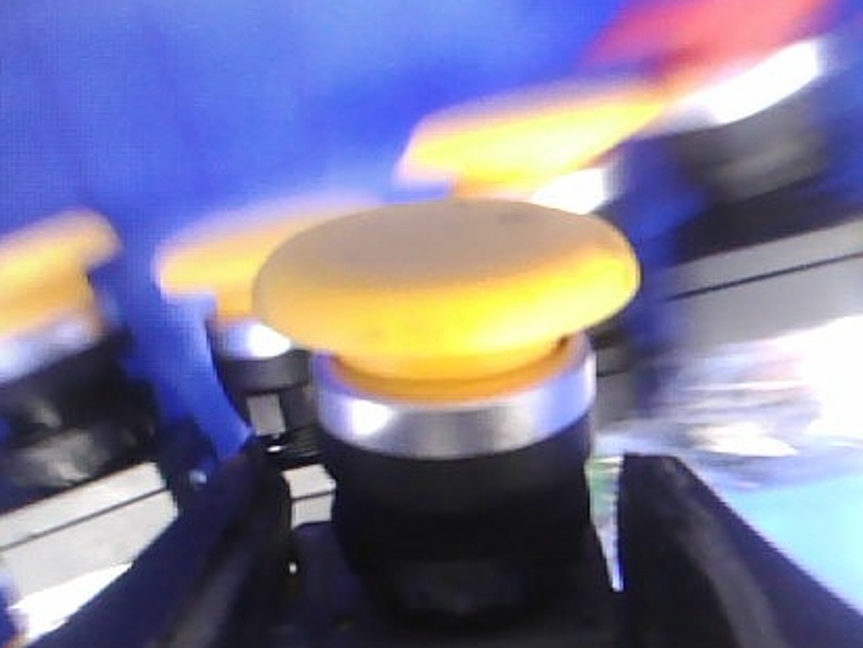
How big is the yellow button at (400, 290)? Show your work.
Real size ~ 3.4 cm
Opposite edges: (255, 290), (634, 290)
Size in pixels = 634 - 255 = 379 px
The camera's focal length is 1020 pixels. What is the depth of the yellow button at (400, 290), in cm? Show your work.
Distance = focal length * real size / size in pixels = 1020 * 3.4 / 379 = 9.2 cm
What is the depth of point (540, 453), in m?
0.090
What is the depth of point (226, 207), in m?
0.189
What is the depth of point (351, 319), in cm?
8.6
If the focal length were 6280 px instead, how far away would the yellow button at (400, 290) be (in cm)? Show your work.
Distance = focal length * real size / size in pixels = 6280 * 3.4 / 379 = 56.3 cm
